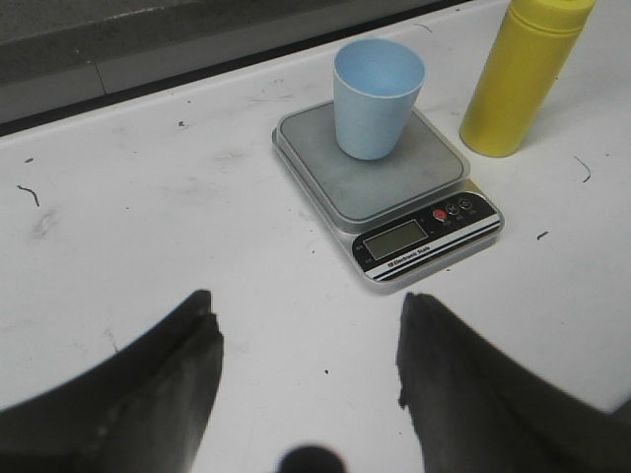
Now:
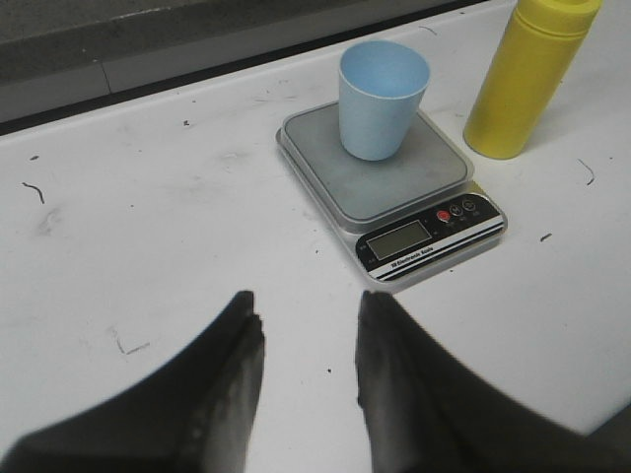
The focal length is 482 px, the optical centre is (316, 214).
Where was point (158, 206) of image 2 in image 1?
[153, 207]
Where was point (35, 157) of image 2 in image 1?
[30, 159]
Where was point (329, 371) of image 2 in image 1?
[326, 371]
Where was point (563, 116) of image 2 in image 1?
[559, 113]
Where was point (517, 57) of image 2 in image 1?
[512, 55]
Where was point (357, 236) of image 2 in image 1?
[353, 236]
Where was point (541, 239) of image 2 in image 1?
[538, 238]
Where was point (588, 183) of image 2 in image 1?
[584, 181]
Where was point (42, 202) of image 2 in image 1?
[37, 205]
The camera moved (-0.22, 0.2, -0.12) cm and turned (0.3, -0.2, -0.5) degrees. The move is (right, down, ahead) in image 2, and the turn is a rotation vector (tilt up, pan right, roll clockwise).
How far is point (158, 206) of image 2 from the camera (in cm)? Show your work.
Match in image 1: (153, 207)
Lens distortion: small
Corrected for the turn = (153, 207) rotated by (-0.3, 0.2, 0.5) degrees = (155, 208)
Shift in x = 155 − 158 = -3 px, too small to triangulate
Estimated depth ≈ 44.5 cm
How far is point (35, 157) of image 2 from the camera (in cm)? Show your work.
Match in image 1: (30, 159)
Lens distortion: small
Corrected for the turn = (30, 159) rotated by (-0.3, 0.2, 0.5) degrees = (33, 159)
Shift in x = 33 − 35 = -2 px, too small to triangulate
Estimated depth ≈ 47.1 cm
